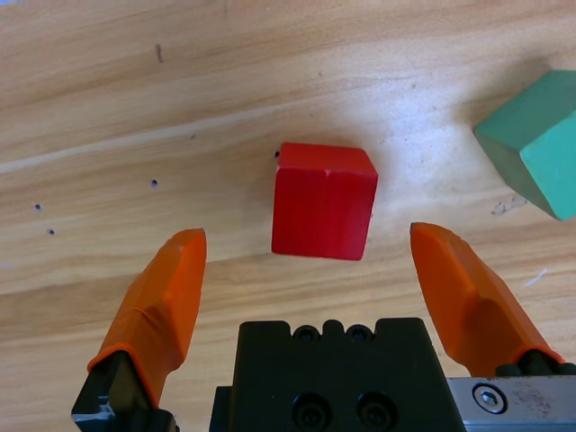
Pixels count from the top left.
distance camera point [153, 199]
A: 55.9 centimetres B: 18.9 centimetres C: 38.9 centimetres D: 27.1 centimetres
B
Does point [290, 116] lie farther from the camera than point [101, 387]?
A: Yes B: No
A
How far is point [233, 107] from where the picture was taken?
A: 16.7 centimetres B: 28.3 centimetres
A
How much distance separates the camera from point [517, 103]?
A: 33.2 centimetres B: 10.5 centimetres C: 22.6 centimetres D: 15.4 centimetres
D
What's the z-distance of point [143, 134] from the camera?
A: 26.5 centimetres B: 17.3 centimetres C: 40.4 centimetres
B
